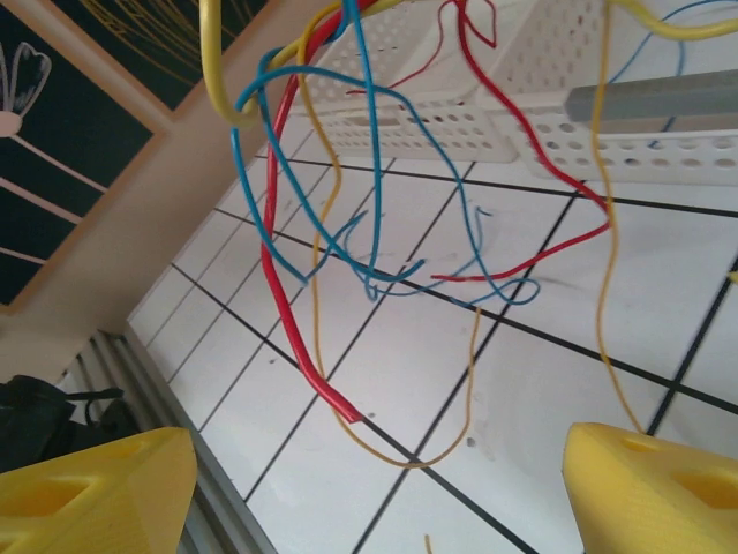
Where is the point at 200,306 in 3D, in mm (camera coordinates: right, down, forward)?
(-195, 28, 526)

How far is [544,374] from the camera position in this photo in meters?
0.250

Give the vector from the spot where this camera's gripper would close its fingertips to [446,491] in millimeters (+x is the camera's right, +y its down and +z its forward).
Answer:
(40, 79, 153)

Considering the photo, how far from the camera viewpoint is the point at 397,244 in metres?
0.382

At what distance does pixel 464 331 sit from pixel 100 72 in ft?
1.993

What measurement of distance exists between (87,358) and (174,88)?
409mm

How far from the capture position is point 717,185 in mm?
247

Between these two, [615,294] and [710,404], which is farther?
[615,294]

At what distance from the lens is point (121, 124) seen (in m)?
0.632

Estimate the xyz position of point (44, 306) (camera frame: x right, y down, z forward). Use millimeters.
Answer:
(-451, 34, 627)

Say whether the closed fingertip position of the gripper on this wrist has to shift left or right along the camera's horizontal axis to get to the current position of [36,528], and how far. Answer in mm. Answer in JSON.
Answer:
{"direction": "left", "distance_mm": 45}

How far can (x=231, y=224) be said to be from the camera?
0.601 meters

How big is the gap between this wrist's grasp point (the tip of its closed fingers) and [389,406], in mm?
211

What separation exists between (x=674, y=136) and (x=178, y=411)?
1.456 ft

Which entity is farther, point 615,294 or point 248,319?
point 248,319

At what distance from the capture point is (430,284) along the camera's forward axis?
335 mm

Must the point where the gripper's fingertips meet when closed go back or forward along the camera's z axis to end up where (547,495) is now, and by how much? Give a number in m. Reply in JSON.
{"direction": "forward", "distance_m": 0.124}

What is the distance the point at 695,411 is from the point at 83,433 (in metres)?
0.446

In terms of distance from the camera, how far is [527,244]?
304 mm

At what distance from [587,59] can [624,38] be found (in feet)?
0.106

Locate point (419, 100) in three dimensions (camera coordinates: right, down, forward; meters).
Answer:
(0.036, -0.130, 0.328)

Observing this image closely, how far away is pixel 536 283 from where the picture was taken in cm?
28.3

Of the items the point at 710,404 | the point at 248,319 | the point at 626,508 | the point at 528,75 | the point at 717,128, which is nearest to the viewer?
the point at 626,508

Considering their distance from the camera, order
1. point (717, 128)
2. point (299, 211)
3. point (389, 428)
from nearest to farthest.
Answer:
point (717, 128), point (389, 428), point (299, 211)

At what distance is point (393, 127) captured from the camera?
1.288 ft

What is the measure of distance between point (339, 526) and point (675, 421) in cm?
18.9
